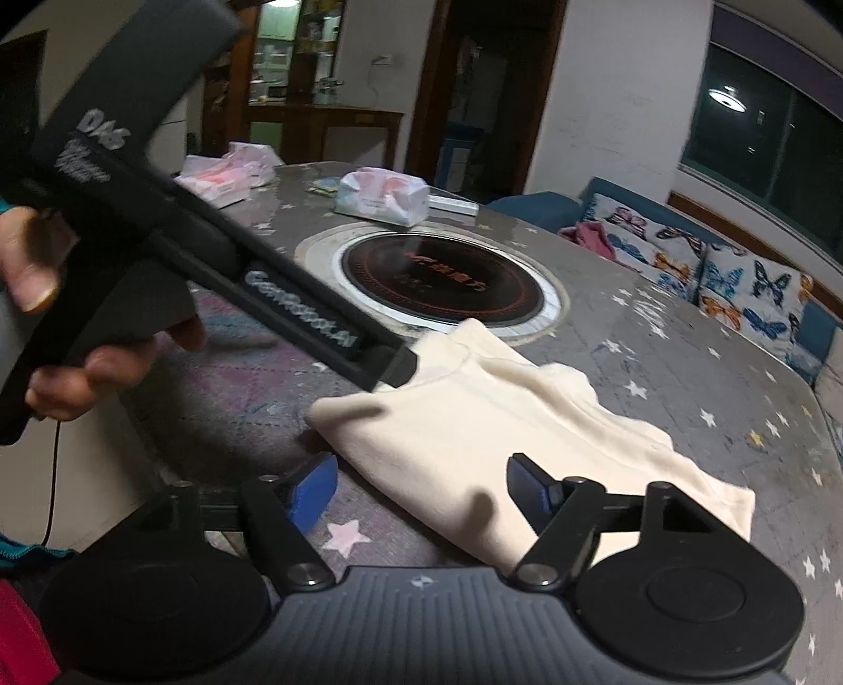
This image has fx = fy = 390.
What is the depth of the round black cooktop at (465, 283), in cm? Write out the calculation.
True size: about 23.5 cm
Endpoints: (342, 259), (543, 299)
Size in the image = sqrt((543 - 342)^2 + (299 - 259)^2) = 205 px
Distance from the camera = focal length * true size / size in the image = 390 * 23.5 / 205 = 44.7 cm
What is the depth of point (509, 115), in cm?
327.2
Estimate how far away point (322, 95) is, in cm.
221.8
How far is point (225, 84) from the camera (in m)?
2.999
